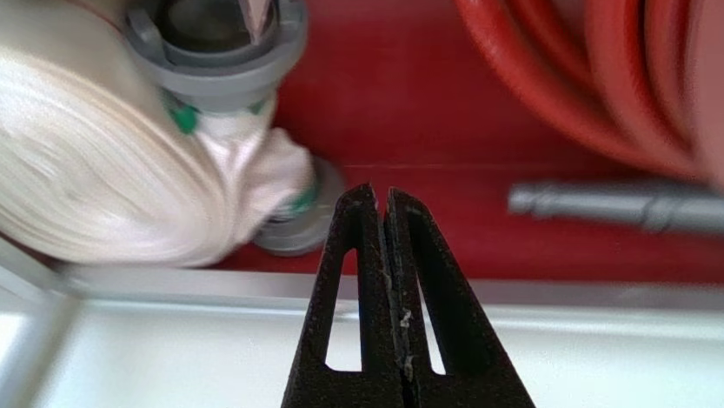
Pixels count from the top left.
(1) How far does the camera sit from the spot at (591, 233) (centimetres)? Number only.
Solution: 55.0
(2) How far does the camera sit from the spot at (157, 122) (centimetres)? Number only.
Solution: 33.8
(3) How far does the camera sit from the spot at (504, 312) (centimetres)? Number only.
Solution: 49.4
(4) How far does the camera sit from the spot at (547, 263) (centimetres)? Number only.
Solution: 54.1
